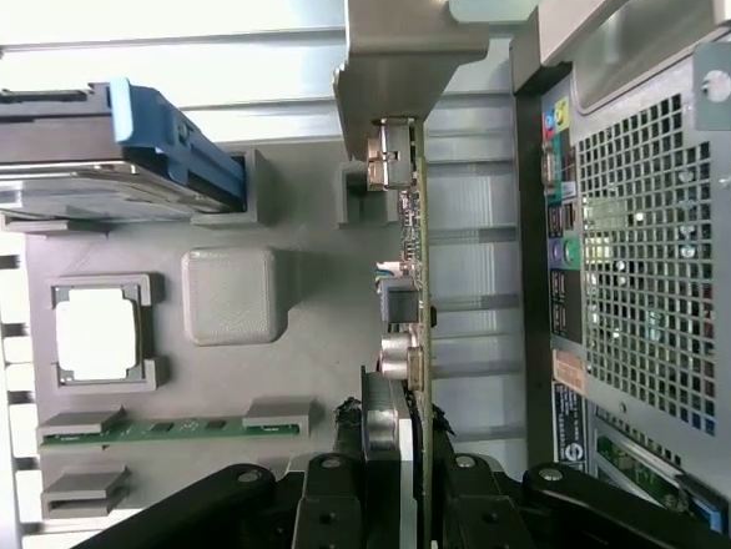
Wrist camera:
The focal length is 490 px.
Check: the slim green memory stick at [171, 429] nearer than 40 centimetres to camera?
Yes
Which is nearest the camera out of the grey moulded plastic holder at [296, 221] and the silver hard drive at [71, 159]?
The silver hard drive
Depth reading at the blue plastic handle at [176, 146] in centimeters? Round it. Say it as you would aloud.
Fifteen centimetres
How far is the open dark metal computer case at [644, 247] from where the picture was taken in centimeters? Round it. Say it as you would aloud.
Eighteen centimetres
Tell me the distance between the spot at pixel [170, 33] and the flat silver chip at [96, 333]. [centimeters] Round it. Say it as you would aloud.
Eighteen centimetres
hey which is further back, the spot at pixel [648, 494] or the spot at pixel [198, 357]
The spot at pixel [198, 357]
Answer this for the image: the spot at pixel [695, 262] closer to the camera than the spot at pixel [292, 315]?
Yes
